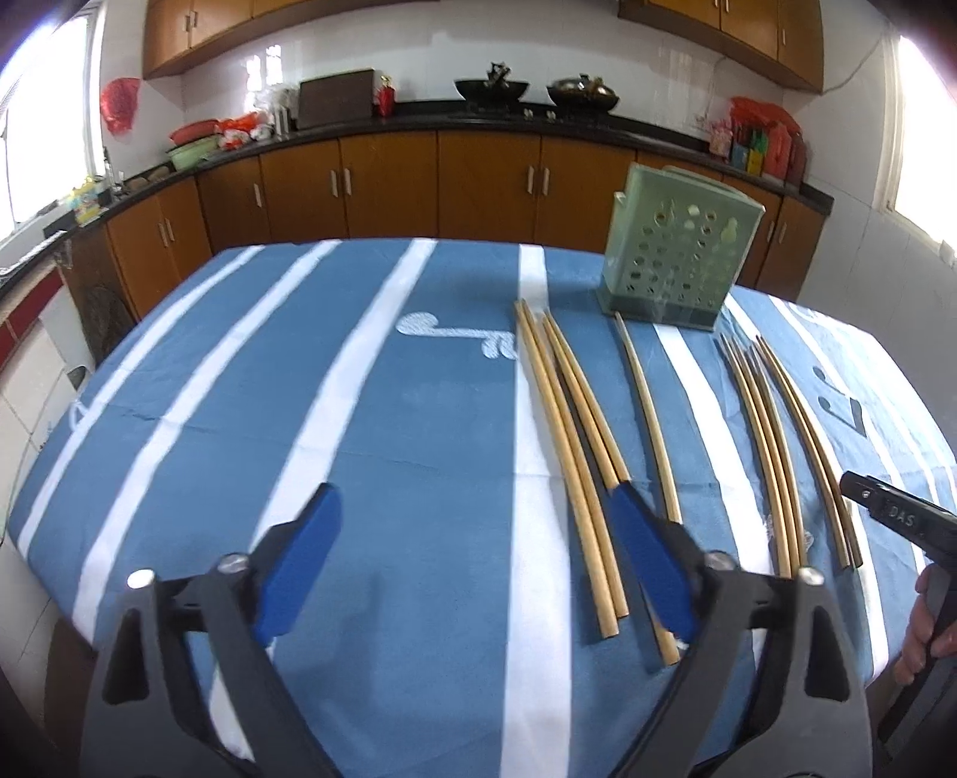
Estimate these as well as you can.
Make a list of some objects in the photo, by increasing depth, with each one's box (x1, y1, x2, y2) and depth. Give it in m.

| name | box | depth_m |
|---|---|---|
| wooden chopstick | [719, 336, 793, 578] | 0.162 |
| wooden chopstick | [615, 312, 682, 524] | 0.173 |
| wooden chopstick | [544, 313, 680, 665] | 0.199 |
| green plastic basket | [598, 164, 765, 330] | 0.256 |
| red plastic bag | [219, 112, 263, 133] | 1.268 |
| dark cutting board | [297, 69, 374, 130] | 1.282 |
| red bottle | [377, 75, 396, 117] | 1.288 |

